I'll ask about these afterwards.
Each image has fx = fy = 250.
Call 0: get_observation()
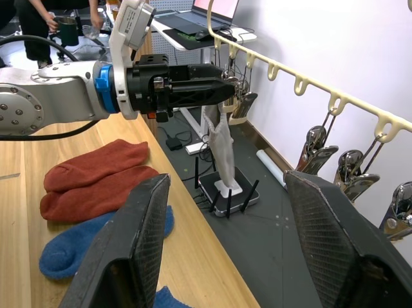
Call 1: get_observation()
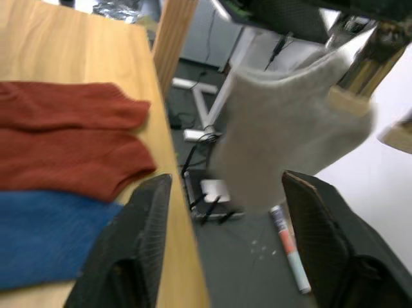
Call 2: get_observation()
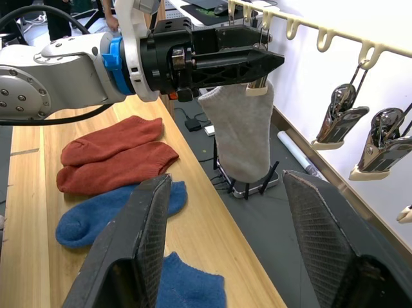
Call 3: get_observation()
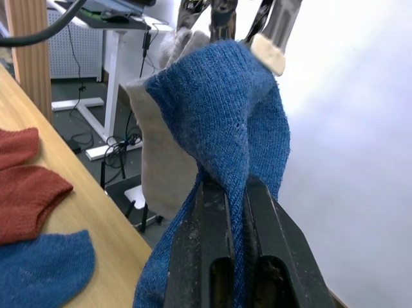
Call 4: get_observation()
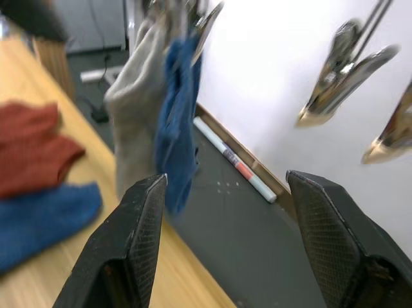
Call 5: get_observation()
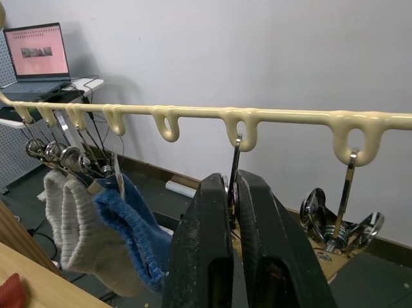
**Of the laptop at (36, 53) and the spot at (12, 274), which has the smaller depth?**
The spot at (12, 274).

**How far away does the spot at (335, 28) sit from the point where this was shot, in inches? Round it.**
27 inches.

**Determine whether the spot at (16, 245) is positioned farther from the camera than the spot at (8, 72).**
No.

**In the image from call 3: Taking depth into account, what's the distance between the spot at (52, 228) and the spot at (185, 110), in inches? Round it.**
9 inches.

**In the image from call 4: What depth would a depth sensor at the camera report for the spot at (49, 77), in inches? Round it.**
17 inches.

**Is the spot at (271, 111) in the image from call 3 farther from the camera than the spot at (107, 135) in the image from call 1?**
No.

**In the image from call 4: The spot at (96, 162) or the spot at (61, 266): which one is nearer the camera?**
The spot at (61, 266).

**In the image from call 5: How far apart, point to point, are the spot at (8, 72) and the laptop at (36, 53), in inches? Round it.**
11 inches.

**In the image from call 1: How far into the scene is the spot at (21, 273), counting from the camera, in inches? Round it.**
7 inches.

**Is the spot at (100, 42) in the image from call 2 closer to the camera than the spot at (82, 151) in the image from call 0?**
Yes.

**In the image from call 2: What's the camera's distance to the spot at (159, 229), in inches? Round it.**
3 inches.

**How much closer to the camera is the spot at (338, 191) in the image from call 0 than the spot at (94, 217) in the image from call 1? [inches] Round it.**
6 inches.

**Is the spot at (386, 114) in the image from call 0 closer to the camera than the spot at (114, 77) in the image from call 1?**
Yes.

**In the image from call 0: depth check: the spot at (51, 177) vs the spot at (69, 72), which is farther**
The spot at (51, 177).

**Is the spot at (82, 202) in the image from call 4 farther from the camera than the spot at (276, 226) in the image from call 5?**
Yes.

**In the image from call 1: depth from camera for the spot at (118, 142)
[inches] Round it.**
11 inches.

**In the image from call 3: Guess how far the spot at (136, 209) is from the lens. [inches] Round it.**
39 inches.

